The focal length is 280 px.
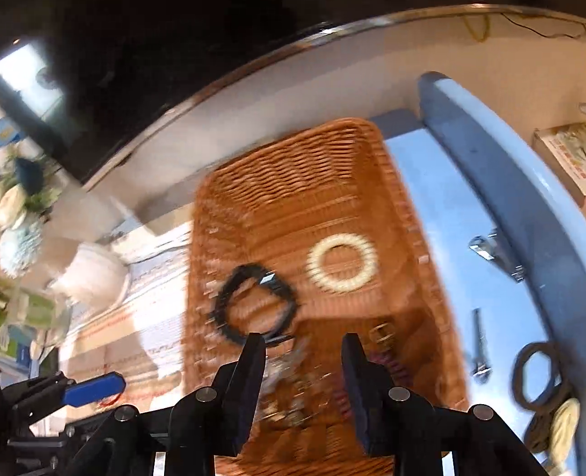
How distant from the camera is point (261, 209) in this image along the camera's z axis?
1.033 ft

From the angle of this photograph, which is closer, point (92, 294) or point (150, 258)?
point (92, 294)

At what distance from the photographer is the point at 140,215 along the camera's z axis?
0.397 metres

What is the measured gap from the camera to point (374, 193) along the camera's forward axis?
0.230 metres

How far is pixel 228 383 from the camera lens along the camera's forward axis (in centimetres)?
8.2

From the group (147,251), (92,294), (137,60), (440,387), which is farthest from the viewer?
(147,251)

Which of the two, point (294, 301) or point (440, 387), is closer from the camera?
point (440, 387)

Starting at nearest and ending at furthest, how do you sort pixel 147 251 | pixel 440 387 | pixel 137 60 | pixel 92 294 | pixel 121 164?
pixel 440 387, pixel 137 60, pixel 121 164, pixel 92 294, pixel 147 251

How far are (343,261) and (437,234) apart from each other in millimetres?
90

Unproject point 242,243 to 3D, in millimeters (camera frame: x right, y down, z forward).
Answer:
(-52, 6, 288)

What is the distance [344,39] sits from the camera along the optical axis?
252 millimetres

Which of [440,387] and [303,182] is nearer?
[440,387]

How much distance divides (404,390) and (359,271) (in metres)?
0.149

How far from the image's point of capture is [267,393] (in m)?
0.194

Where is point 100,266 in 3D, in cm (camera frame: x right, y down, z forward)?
(-27.7, 3.3, 33.1)

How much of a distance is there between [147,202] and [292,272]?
28.7 cm

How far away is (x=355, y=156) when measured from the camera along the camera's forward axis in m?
0.264

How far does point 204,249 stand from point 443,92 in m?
0.271

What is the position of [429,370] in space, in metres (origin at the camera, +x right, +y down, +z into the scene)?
(0.082, 0.078, 0.140)

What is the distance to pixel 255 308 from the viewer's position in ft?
0.793

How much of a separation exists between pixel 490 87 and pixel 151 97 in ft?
1.385

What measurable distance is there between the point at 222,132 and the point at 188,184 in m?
0.092

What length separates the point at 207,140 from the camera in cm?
34.0
